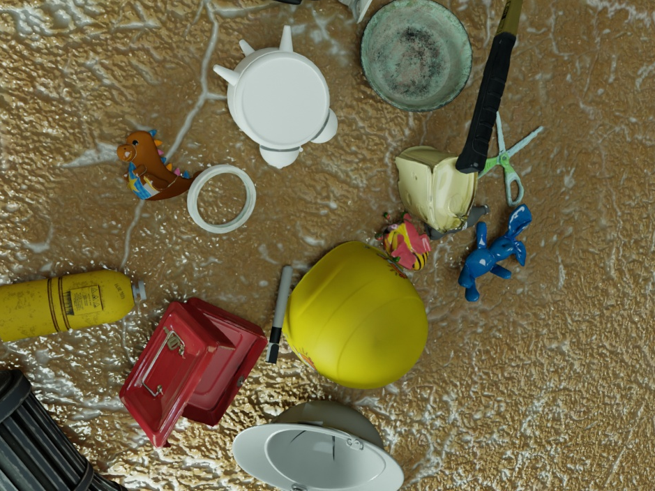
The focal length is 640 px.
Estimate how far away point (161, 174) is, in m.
0.783
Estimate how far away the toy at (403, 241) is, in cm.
98.2
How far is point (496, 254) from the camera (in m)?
1.012
